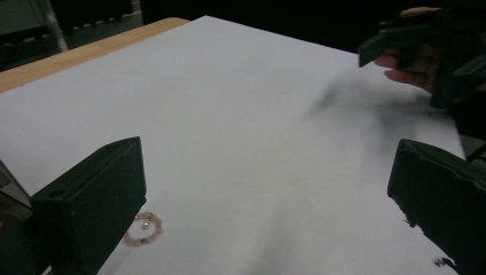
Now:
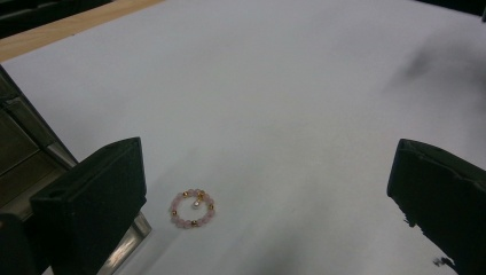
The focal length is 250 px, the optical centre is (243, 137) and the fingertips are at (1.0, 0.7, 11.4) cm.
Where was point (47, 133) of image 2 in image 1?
[4, 174]
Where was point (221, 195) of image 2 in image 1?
[169, 215]
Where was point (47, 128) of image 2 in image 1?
[4, 169]
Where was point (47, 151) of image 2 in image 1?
[4, 192]
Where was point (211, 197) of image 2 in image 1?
[158, 217]
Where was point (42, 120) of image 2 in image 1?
[1, 162]
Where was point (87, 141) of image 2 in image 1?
[40, 181]
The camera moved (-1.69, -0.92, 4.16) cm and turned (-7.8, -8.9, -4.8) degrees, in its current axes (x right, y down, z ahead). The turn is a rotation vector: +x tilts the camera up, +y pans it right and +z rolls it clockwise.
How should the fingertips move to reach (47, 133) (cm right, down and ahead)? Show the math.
Match in image 1: (4, 174)
Lens distortion: small
Corrected for the turn = (4, 174) rotated by (7.8, 8.9, 4.8) degrees = (70, 121)
Parallax in x = 70 - 47 = 23 px
Pixels from centre = 70 - 243 = -173 px
Depth = (focal length * move right - pixels from centre * move ahead) / parallax = (250 * (-1.69) - (-173) * 4.16) / 23 = (-422.5 - (-719.68)) / 23 = 297.18 / 23 = 12.9 cm
Right of the camera = (x - centre x) * depth / focal length = (47 - 243) * 12.9 / 250 = -10.1 cm
Down from the camera = (y - centre y) * depth / focal length = (133 - 137) * 12.9 / 250 = -0.2 cm
From the fingertips = (right, down, depth) - fingertips = (-10.1, -0.2, 12.9) - (1.0, 0.7, 11.4) = (-11.1, -0.9, 1.5) cm
Is that point where the fingertips would close? no
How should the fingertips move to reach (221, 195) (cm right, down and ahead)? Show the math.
Match in image 1: (169, 215)
Lens distortion: small
Corrected for the turn = (169, 215) rotated by (7.8, 8.9, 4.8) degrees = (207, 173)
Parallax in y = 173 - 195 = -22 px
Pixels from centre = 173 - 137 = 36 px
Depth = (focal length * move down - pixels from centre * move ahead) / parallax = (250 * (-0.92) - 36 * 4.16) / (-22) = (-230 - 149.76) / (-22) = -379.76 / (-22) = 17.3 cm
Right of the camera = (x - centre x) * depth / focal length = (221 - 243) * 17.3 / 250 = -1.5 cm
Down from the camera = (y - centre y) * depth / focal length = (195 - 137) * 17.3 / 250 = 4.0 cm
From the fingertips = (right, down, depth) - fingertips = (-1.5, 4.0, 17.3) - (1.0, 0.7, 11.4) = (-2.5, 3.3, 5.9) cm
Is that point where the fingertips would close? no
